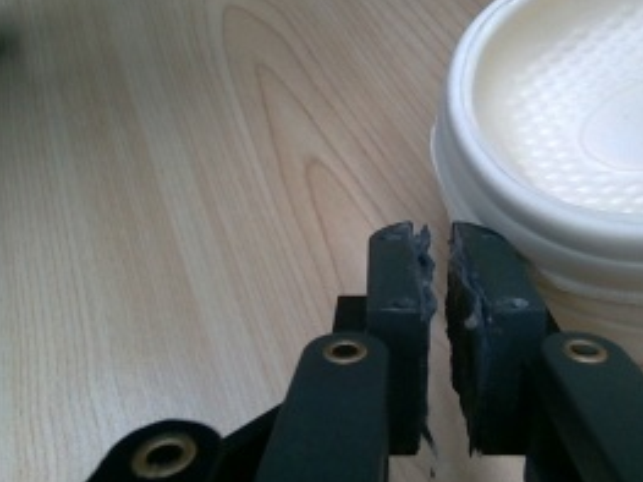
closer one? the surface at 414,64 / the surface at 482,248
the surface at 482,248
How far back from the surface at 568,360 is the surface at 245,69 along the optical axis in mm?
128 mm
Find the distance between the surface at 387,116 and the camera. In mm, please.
166 mm
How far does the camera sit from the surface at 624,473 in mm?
48 mm
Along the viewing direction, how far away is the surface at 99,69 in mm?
216 mm
